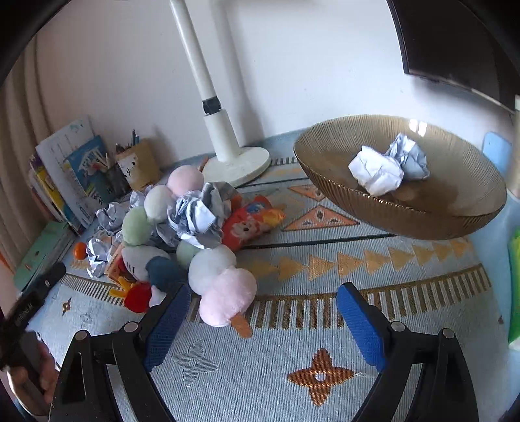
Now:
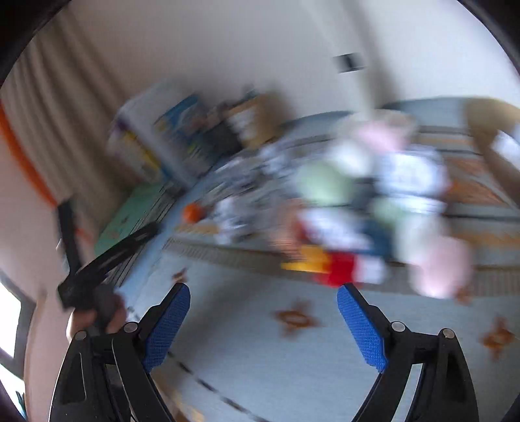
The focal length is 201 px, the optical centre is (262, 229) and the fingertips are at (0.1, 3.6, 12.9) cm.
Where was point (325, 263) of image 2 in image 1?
[129, 289]
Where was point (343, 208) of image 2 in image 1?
[146, 247]
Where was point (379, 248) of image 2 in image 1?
[164, 281]
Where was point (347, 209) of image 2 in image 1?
[150, 247]
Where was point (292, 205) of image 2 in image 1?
[122, 244]
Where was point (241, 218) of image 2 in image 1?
[100, 255]
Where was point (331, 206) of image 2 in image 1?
[138, 245]
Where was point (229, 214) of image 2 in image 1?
[91, 251]
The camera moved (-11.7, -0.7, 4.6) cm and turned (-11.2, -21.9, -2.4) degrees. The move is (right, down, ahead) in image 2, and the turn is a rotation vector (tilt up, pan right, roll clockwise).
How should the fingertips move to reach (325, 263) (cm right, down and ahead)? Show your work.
Same point in image 1: (129, 289)
Lens distortion: too large to triangulate
Depth ≈ 16.1 cm
Right of the camera ≈ 5.3 cm
Down from the camera ≈ 2.8 cm
Offset = (right, down, depth) − fingertips = (5.3, 2.8, 16.1) − (0.1, 3.6, 12.9) = (5.2, -0.8, 3.2) cm
If I closed now, would that point be between the fingertips? no
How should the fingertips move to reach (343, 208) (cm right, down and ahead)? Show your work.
Same point in image 1: (146, 247)
Lens distortion: too large to triangulate
Depth ≈ 16.0 cm
Right of the camera ≈ 6.9 cm
Down from the camera ≈ -1.8 cm
Offset = (right, down, depth) − fingertips = (6.9, -1.8, 16.0) − (0.1, 3.6, 12.9) = (6.8, -5.4, 3.1) cm
If I closed now, would that point be between the fingertips? no
